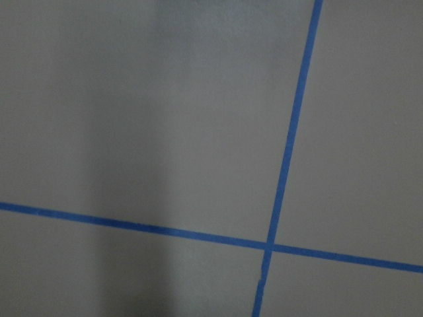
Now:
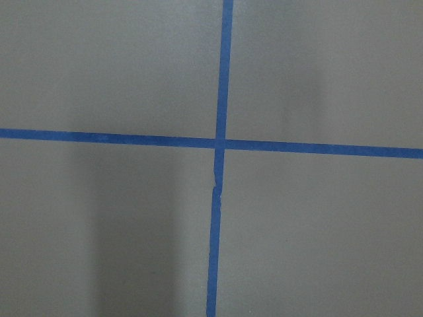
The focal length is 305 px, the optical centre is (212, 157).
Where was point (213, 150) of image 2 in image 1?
[262, 251]
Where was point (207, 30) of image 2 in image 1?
[271, 155]
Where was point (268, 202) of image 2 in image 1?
[300, 296]
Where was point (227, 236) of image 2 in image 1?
out of view
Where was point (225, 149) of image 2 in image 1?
[272, 251]
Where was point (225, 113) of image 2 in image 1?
[276, 223]
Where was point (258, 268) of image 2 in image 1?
out of view
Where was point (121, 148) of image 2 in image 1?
[188, 242]
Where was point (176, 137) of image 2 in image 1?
[234, 237]
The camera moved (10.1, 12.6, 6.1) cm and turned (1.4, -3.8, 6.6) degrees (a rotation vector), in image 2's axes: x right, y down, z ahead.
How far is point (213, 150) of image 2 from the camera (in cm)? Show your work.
Same point in image 1: (262, 251)
Lens distortion: small
Corrected for the turn = (262, 251) rotated by (-1.4, 3.8, -6.6) degrees = (295, 253)
Parallax in y = 253 − 150 = 103 px
Pixels from centre = 253 − 157 = 96 px
Depth = (focal length × move down − pixels from centre × move ahead) ÷ parallax = (305 × 12.6 − 96 × 6.1) ÷ 103 = (3843 − 585.6) ÷ 103 = 3257.4 ÷ 103 = 31.6 cm
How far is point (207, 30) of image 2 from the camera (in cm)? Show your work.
Same point in image 1: (271, 155)
Lens distortion: small
Corrected for the turn = (271, 155) rotated by (-1.4, 3.8, -6.6) degrees = (292, 154)
Parallax in y = 154 − 30 = 124 px
Pixels from centre = 154 − 157 = -3 px
Depth = (focal length × move down − pixels from centre × move ahead) ÷ parallax = (305 × 12.6 − (-3) × 6.1) ÷ 124 = (3843 − (-18.3)) ÷ 124 = 3861.3 ÷ 124 = 31.1 cm
